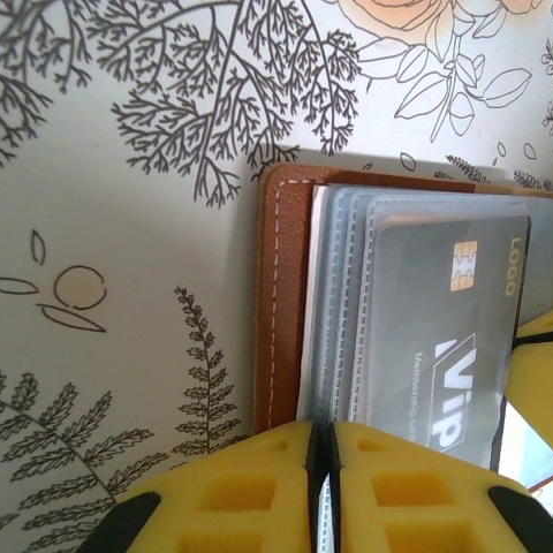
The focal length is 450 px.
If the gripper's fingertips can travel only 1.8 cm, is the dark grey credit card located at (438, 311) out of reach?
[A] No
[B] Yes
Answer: B
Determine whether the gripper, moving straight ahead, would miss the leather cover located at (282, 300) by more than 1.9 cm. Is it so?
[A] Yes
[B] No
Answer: A
